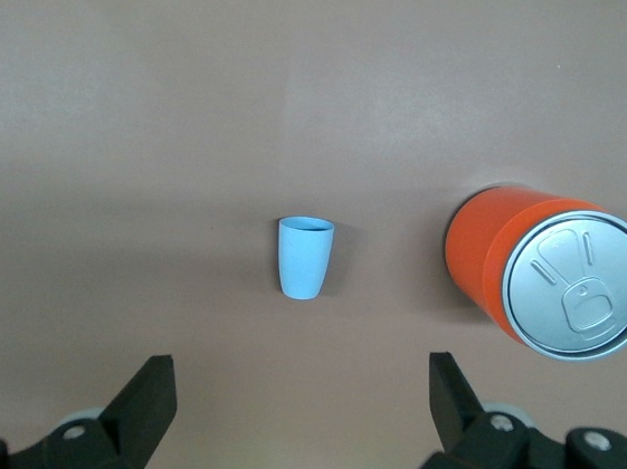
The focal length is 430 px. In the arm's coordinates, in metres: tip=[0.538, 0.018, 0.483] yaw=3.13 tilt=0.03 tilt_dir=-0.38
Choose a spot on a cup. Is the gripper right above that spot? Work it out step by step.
Cup: pixel (304, 235)
Spot straight below the gripper: (329, 208)
Offset right in the picture ≈ -0.033 m
Offset up in the picture ≈ -0.027 m
Picture right, in the arm's axes = (cos(yaw), sin(yaw)) = (cos(3.13), sin(3.13)) = (-1.000, 0.012)
Picture up, in the arm's axes = (-sin(yaw), cos(yaw)) = (-0.012, -1.000)
Move = offset right · picture right + offset up · picture up = -0.033 · (-1.000, 0.012) + (-0.027) · (-0.012, -1.000) = (0.033, 0.027) m
New position = tip + move = (0.538, 0.018) + (0.033, 0.027) = (0.571, 0.045) m
Distance to move = √(0.033² + 0.027²) = 0.043 m
Lined up (within 0.02 m)? 0.043 ≥ 0.02, so no
